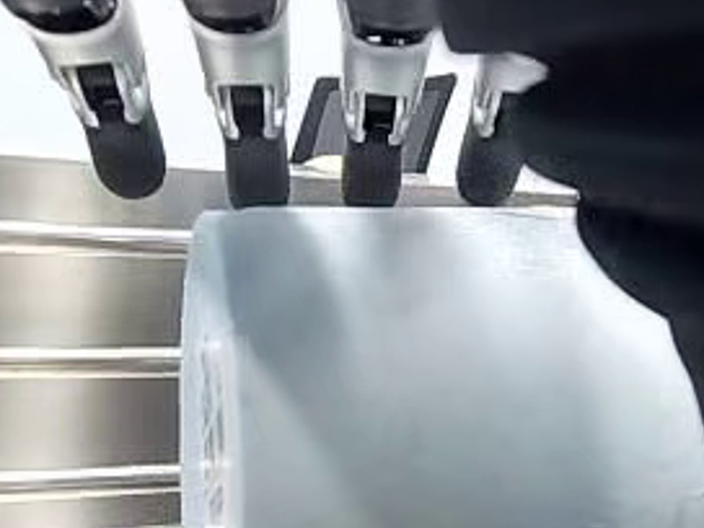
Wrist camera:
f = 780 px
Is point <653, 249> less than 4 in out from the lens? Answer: yes
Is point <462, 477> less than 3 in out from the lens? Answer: no
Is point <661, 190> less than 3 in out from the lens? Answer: yes
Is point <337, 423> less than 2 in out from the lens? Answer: no
